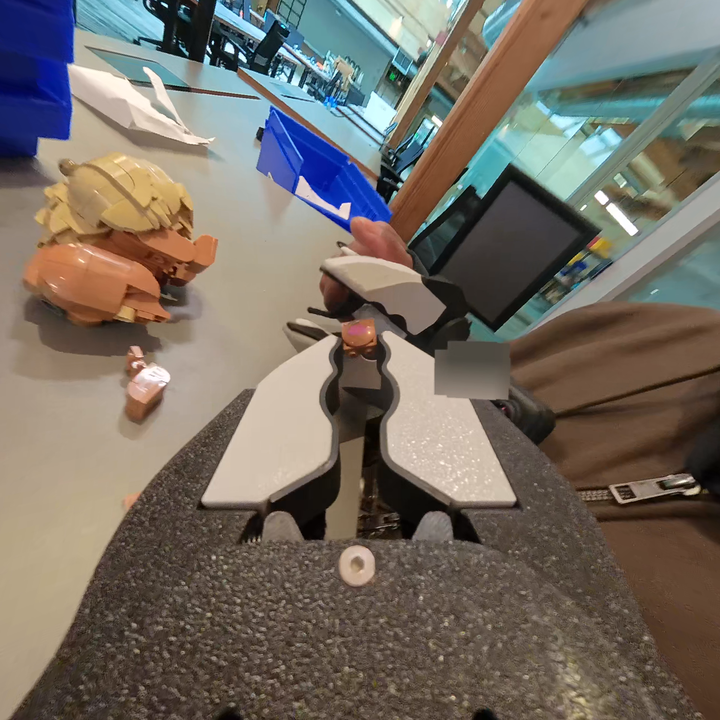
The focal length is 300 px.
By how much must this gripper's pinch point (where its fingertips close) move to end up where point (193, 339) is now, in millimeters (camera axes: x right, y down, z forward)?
(-115, -4, 67)

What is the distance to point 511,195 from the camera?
0.692 metres

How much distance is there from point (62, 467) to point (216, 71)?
61.86 inches

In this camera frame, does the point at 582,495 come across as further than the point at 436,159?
No

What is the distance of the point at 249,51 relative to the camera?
135.11 inches

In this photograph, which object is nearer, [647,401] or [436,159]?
[647,401]

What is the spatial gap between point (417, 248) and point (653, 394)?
1525 millimetres

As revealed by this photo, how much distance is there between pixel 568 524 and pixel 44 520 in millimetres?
176

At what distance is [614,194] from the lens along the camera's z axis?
3.520 meters

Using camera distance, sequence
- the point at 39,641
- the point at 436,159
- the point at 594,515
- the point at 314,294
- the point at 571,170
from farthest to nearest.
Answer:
the point at 571,170 → the point at 436,159 → the point at 314,294 → the point at 594,515 → the point at 39,641

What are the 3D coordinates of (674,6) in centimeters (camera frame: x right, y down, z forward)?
(252.4, -283.7, 242.7)

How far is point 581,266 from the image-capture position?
12.997 ft

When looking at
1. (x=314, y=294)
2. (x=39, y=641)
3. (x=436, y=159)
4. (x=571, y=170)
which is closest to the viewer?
(x=39, y=641)

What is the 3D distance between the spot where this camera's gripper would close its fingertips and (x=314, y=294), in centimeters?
21.2

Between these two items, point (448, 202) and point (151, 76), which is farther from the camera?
point (448, 202)

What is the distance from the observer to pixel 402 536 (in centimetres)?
19.3

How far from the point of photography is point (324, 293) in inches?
9.19

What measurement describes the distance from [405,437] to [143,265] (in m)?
0.198

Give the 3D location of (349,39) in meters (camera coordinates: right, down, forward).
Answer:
(-0.168, -5.232, 4.927)

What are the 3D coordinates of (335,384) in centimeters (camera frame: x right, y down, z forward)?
(-0.8, 0.8, 10.1)

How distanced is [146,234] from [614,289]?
2314 millimetres

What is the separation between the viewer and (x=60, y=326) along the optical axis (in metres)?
0.168

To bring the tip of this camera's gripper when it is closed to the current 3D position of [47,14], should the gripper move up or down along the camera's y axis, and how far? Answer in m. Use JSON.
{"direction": "up", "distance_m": 0.196}

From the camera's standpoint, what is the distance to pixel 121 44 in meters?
0.749

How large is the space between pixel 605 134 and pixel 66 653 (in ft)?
15.642

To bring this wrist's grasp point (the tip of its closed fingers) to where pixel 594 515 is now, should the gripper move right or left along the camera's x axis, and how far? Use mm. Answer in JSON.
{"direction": "right", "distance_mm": 122}

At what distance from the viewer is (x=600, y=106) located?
3433mm
